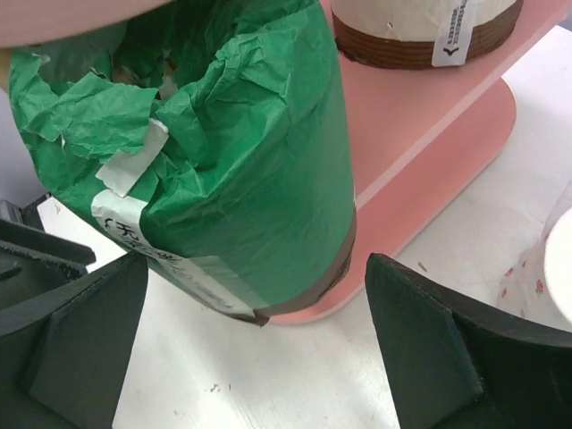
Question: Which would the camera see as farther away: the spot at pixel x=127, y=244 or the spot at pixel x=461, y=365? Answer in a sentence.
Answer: Between the spot at pixel x=127, y=244 and the spot at pixel x=461, y=365, the one lying at greater depth is the spot at pixel x=127, y=244.

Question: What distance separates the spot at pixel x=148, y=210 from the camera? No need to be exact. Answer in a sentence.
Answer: The depth at the spot at pixel x=148, y=210 is 11 cm.

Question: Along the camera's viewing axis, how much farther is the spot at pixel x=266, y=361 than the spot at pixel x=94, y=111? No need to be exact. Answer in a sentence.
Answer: The additional distance from the camera to the spot at pixel x=266, y=361, beyond the spot at pixel x=94, y=111, is 28 cm.

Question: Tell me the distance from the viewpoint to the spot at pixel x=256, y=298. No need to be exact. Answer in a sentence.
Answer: In this image, the depth of the spot at pixel x=256, y=298 is roughly 17 cm.

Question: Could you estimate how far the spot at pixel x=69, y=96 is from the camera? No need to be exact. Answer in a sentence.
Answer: The camera sees the spot at pixel x=69, y=96 at a depth of 10 cm.

